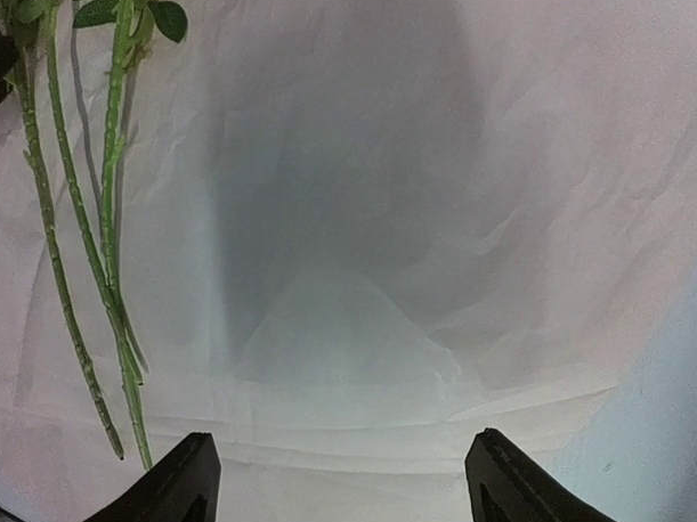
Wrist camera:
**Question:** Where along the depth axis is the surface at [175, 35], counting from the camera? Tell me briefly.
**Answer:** The depth of the surface at [175, 35] is 13.9 centimeters.

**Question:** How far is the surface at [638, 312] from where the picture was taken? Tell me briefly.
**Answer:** The depth of the surface at [638, 312] is 13.4 centimeters.

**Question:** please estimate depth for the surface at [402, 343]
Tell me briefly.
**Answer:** From the viewpoint of this photo, the surface at [402, 343] is 15.3 centimeters away.

